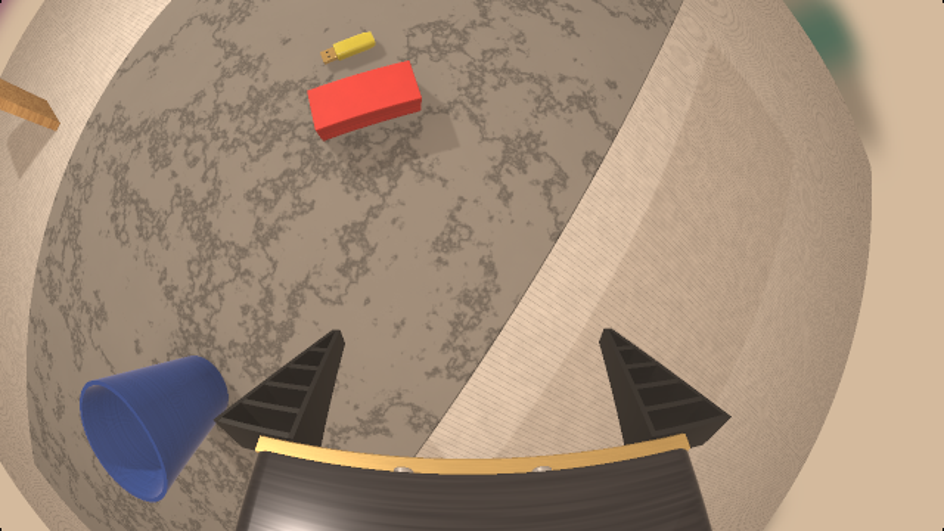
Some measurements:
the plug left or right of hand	left
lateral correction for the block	left
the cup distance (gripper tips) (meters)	0.192
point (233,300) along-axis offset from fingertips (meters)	0.079
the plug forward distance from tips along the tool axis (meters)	0.198
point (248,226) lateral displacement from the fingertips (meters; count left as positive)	0.171
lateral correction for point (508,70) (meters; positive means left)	-0.032
